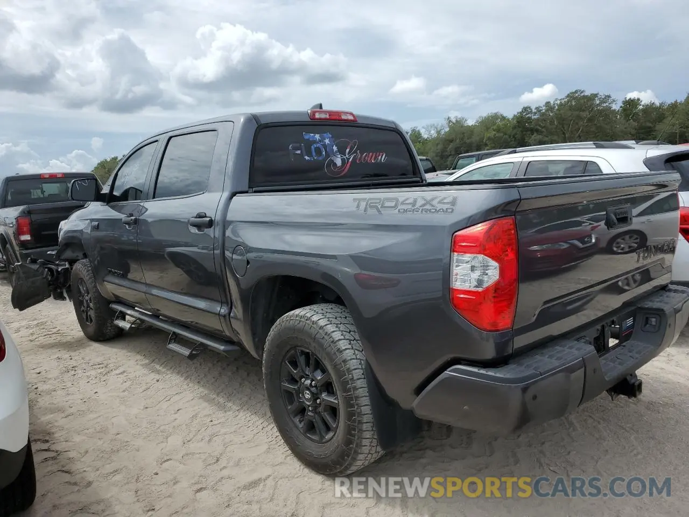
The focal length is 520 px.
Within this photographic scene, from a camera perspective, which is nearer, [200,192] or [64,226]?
[200,192]

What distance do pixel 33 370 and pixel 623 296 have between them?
15.6 ft

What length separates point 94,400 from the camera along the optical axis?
12.9 ft

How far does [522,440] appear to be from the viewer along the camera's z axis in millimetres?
3059

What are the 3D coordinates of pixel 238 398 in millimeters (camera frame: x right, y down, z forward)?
(-791, 1039, 3840)

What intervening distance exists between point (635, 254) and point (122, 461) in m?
3.09

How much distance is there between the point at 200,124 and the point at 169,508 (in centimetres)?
246

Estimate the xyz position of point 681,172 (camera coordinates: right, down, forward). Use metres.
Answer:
(3.01, -0.77, 4.62)

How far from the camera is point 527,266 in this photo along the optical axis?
2.02 m

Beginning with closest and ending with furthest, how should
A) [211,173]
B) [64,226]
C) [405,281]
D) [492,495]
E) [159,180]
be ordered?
1. [405,281]
2. [492,495]
3. [211,173]
4. [159,180]
5. [64,226]

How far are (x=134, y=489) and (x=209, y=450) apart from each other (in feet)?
1.54

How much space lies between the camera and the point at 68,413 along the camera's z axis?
373 cm

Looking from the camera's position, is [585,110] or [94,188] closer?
[94,188]

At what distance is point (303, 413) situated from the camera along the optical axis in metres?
2.88

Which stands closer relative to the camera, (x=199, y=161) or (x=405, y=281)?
(x=405, y=281)

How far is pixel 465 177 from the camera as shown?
699 cm

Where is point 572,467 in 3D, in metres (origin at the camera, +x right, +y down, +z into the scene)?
(1.23, 1.12, 2.78)

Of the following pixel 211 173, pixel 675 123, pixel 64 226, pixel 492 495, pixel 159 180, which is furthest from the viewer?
pixel 675 123

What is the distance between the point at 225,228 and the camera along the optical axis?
10.2 feet

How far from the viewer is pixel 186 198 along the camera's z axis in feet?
11.5

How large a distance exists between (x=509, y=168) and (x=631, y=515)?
444 cm

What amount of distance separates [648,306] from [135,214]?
355 centimetres

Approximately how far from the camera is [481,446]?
9.92 ft
